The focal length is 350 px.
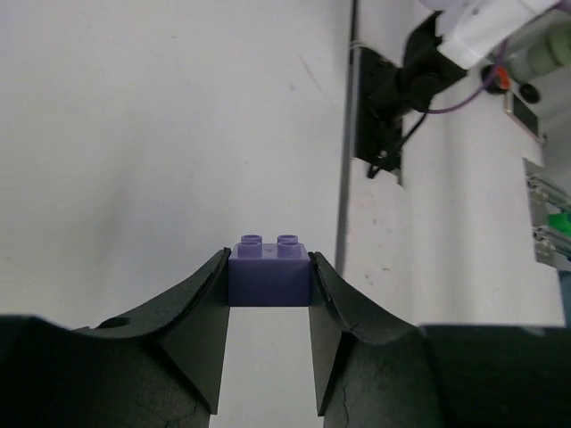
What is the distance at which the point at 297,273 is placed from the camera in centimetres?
13.0

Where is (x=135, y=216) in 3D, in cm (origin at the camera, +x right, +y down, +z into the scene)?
(-13.9, 0.0, 32.5)

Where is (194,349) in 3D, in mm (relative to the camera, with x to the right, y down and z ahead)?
(-21, 31, 82)

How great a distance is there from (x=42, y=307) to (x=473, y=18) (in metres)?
0.485

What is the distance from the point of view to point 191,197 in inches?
14.07

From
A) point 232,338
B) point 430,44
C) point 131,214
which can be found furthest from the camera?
point 430,44

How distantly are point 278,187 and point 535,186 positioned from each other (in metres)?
0.663

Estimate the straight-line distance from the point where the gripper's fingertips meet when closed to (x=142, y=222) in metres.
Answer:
0.219

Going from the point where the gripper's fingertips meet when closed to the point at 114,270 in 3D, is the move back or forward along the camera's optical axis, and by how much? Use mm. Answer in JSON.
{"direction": "forward", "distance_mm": 156}

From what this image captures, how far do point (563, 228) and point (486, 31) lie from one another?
0.628 m

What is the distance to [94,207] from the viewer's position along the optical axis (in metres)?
0.308

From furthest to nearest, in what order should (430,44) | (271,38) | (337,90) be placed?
(337,90)
(271,38)
(430,44)

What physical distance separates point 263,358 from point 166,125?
261 mm

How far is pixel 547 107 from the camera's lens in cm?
93.9

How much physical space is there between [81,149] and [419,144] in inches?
19.88

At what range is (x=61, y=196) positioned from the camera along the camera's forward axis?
29.6cm

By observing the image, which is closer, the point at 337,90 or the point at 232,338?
the point at 232,338

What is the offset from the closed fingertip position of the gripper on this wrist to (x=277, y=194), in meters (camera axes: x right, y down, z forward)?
(-0.002, -0.043, 0.264)

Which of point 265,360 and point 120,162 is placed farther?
point 265,360

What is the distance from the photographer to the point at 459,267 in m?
0.576

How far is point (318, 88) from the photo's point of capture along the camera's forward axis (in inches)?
19.26

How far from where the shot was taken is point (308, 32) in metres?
0.504

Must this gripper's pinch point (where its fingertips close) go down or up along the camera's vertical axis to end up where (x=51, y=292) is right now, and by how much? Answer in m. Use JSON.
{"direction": "down", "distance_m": 0.044}

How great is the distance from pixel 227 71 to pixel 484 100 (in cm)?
60.7

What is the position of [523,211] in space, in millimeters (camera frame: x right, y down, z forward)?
(506, -10, 731)

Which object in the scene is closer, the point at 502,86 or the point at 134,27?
the point at 134,27

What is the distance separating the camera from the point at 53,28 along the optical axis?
1.060 feet
